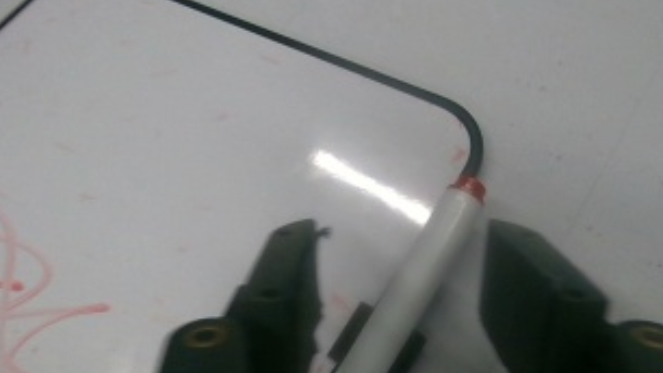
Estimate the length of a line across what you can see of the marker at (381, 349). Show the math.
Real size ≈ 1.1 cm
Opposite edges: (358, 335), (396, 359)
Size in the image = √((396 − 358)² + (359 − 335)²) = 45 px
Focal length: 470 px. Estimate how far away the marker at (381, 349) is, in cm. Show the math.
Distance = focal length × real size / size in the image = 470 × 1.1 / 45 = 11.5 cm
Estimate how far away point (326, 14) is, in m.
0.172
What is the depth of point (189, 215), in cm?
14.3
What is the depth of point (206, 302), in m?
0.131
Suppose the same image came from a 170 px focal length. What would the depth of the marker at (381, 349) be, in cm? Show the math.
Distance = focal length × real size / size in the image = 170 × 1.1 / 45 = 4.2 cm
